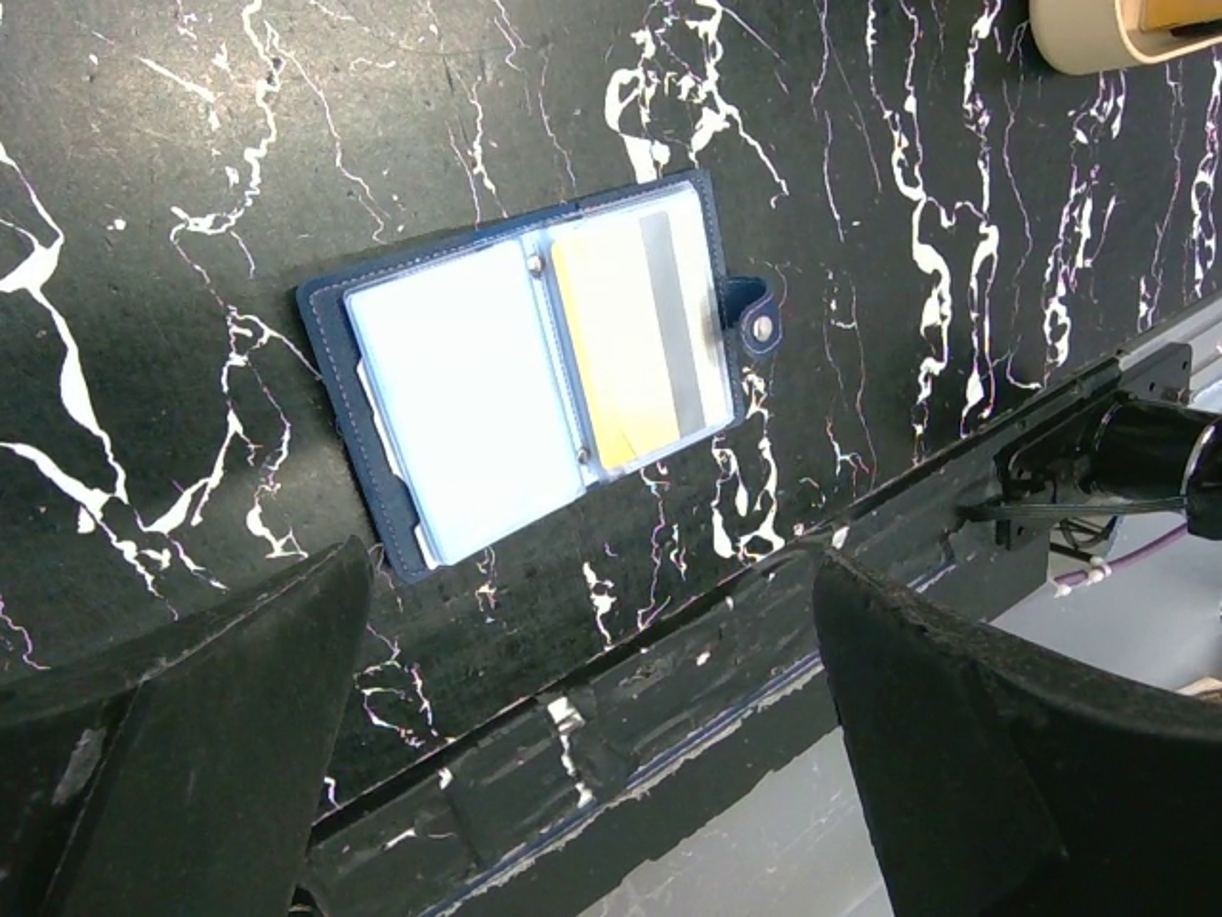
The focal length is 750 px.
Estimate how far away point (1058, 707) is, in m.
0.07
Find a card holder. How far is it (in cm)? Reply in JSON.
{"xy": [516, 363], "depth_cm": 25.2}
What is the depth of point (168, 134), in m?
0.20
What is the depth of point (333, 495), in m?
0.24
